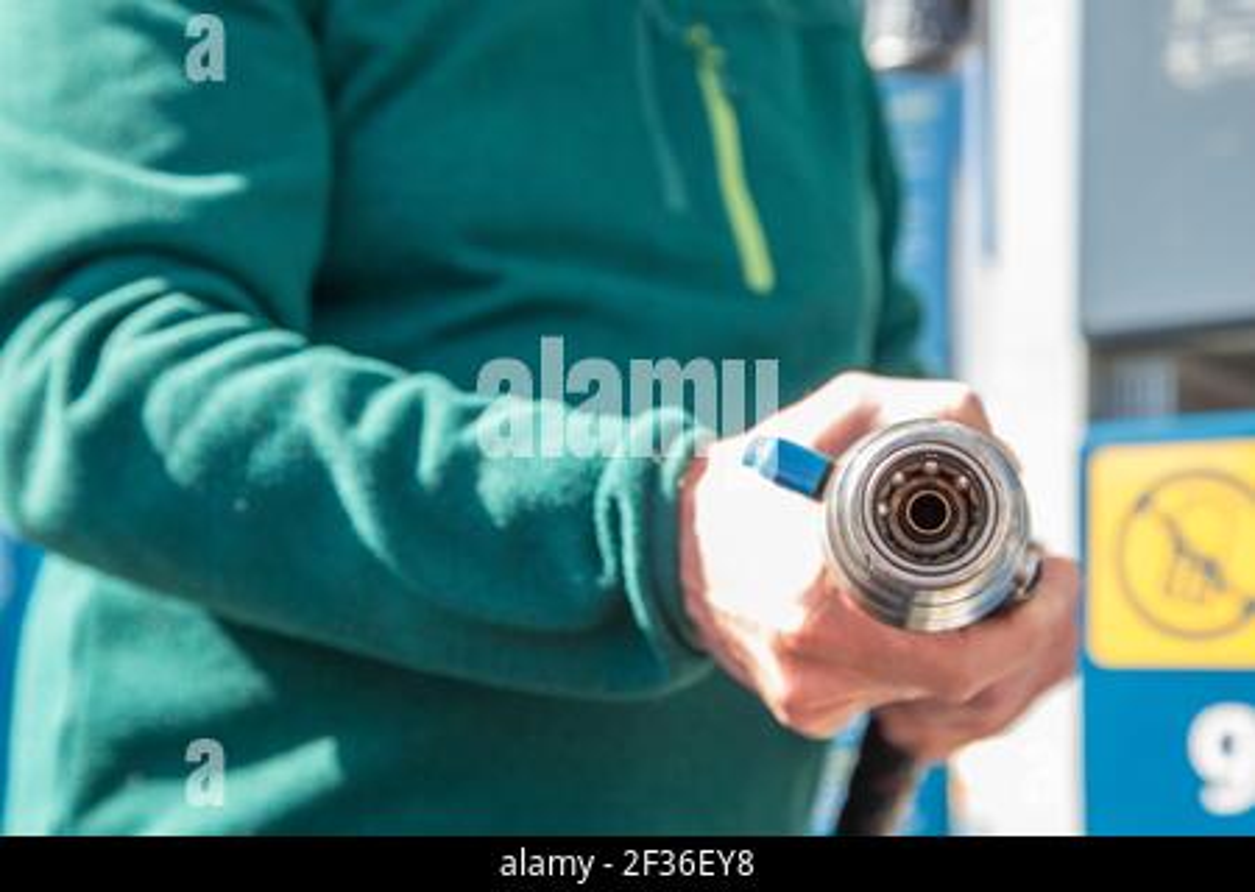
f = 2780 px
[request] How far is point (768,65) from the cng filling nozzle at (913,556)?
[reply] 48.5 cm.
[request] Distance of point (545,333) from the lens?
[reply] 119.7 cm.
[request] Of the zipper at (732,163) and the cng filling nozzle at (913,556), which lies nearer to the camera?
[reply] The cng filling nozzle.
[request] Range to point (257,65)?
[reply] 112.8 cm.
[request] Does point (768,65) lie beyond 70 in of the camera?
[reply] No.
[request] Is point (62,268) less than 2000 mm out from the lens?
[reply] Yes.
